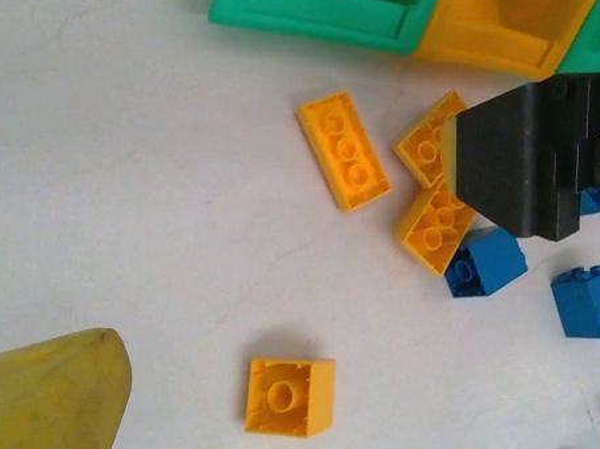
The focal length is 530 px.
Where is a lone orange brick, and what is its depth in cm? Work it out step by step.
Location: (290, 393)
Edges: (248, 396), (335, 398)
Size in pixels = √((335 - 248)² + (398 - 396)²) = 87 px
Actual size ≈ 4.0 cm
Depth = focal length × actual size / size in pixels = 530 × 4.0 / 87 = 24.4 cm
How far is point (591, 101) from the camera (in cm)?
18.7
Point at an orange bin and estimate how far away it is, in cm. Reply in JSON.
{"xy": [539, 41], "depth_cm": 35.5}
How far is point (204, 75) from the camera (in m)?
0.271
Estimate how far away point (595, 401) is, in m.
0.364
